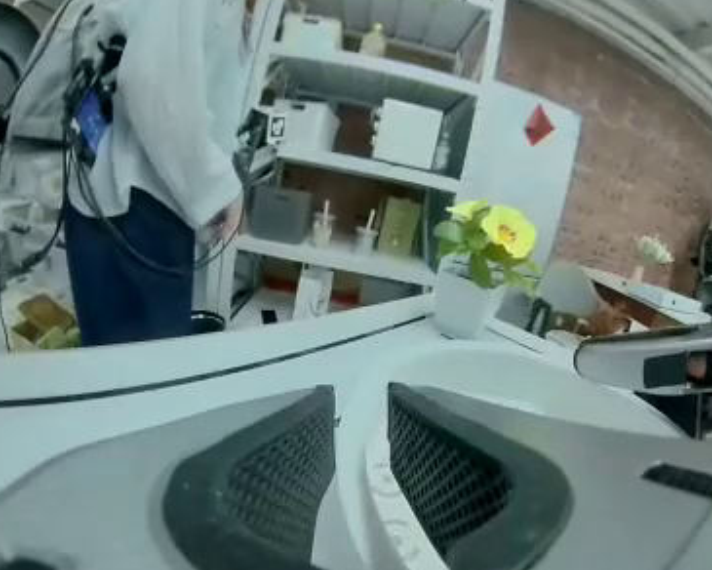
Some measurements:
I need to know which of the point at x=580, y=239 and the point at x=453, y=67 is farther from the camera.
The point at x=580, y=239.
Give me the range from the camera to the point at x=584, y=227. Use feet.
Approx. 6.1 ft.
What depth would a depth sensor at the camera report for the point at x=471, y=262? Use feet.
Approx. 1.0 ft.
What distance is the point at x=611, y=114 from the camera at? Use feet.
Approx. 5.2 ft.
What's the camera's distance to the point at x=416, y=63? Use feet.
Approx. 4.9 ft.
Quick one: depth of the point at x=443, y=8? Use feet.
Approx. 3.2 ft.
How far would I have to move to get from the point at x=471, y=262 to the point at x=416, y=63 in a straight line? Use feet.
Approx. 5.9 ft.
